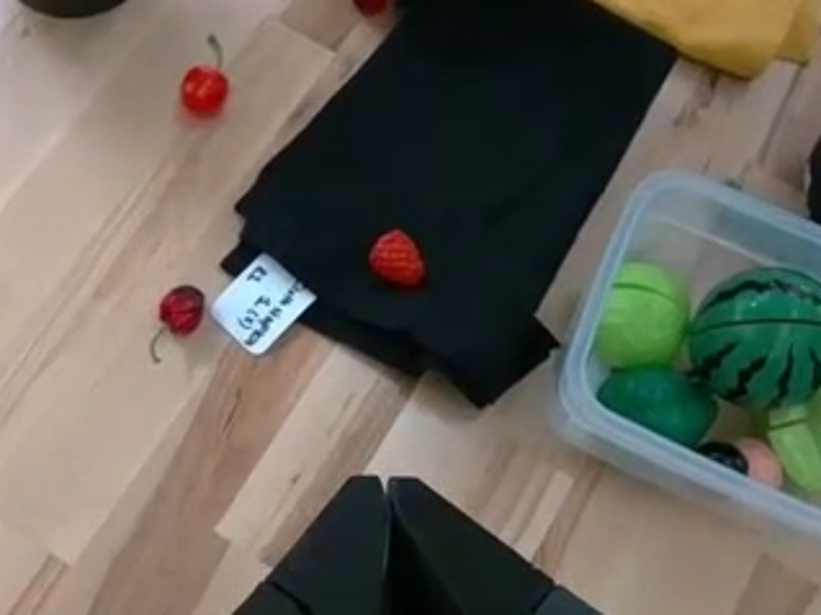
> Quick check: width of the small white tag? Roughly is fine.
4 cm
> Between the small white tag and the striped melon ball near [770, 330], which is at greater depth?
the small white tag
